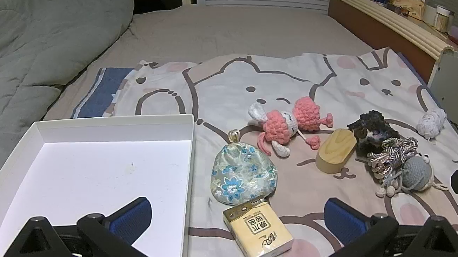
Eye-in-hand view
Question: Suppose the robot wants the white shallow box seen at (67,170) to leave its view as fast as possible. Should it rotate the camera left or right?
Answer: Right

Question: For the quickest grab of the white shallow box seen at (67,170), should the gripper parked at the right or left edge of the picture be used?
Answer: Left

